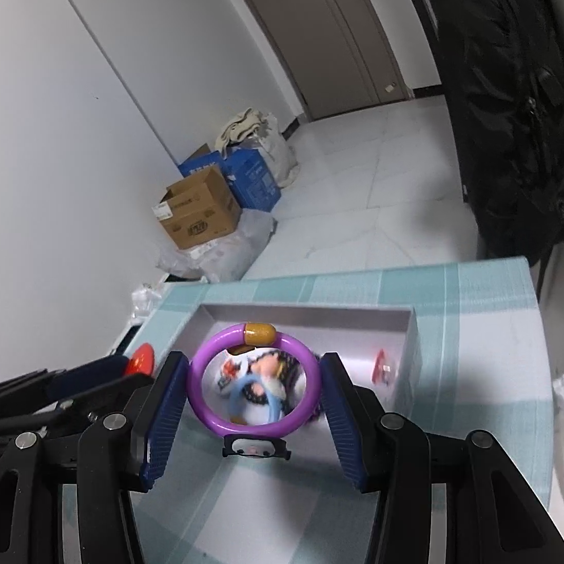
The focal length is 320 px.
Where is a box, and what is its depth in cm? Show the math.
Location: (199, 209)
Endpoints: (164, 228), (231, 192)
Size in the image = √((231 − 164)² + (228 − 192)²) = 76 px
Real size ≈ 29.6 cm
Distance from the camera = focal length × real size / size in the image = 320 × 29.6 / 76 = 124.6 cm
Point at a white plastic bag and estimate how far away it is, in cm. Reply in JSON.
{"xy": [222, 260], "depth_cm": 111.1}
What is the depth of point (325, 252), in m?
1.062
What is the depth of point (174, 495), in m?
0.206
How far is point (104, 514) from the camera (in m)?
0.043
